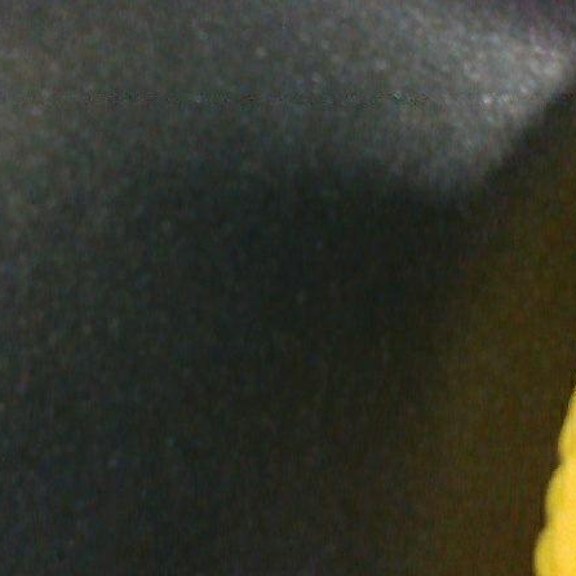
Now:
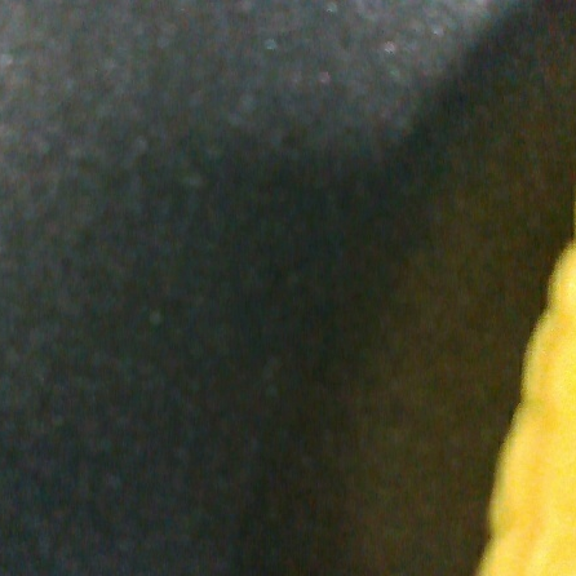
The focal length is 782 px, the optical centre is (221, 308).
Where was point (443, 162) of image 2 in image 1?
[524, 187]
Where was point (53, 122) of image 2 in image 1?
[230, 147]
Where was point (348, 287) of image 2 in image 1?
[447, 279]
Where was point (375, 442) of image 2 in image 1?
[463, 397]
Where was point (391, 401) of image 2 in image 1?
[477, 367]
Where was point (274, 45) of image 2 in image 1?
[399, 95]
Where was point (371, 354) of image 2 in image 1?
[463, 331]
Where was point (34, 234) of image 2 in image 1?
[211, 231]
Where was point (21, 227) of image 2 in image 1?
[202, 226]
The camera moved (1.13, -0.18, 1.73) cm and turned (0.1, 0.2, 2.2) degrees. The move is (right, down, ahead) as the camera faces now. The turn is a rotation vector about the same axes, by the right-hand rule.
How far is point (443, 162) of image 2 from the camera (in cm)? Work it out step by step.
Match in image 1: (524, 187)
Lens distortion: small
Corrected for the turn = (524, 187) rotated by (-0.1, -0.2, -2.2) degrees = (516, 177)
Parallax in x = 516 - 443 = 73 px
Pixels from centre = 516 - 221 = 295 px
Depth = (focal length * move right - pixels from centre * move ahead) / parallax = (782 * 1.13 - 295 * 1.73) / 73 = (883.66 - 510.35) / 73 = 373.31 / 73 = 5.1 cm
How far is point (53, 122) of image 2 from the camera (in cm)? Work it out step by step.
Match in image 1: (230, 147)
Lens distortion: small
Corrected for the turn = (230, 147) rotated by (-0.1, -0.2, -2.2) degrees = (221, 148)
Parallax in x = 221 - 53 = 168 px
Pixels from centre = 221 - 221 = 0 px
Depth = (focal length * move right - pixels from centre * move ahead) / parallax = (782 * 1.13 - 0 * 1.73) / 168 = (883.66 - 0) / 168 = 883.66 / 168 = 5.3 cm
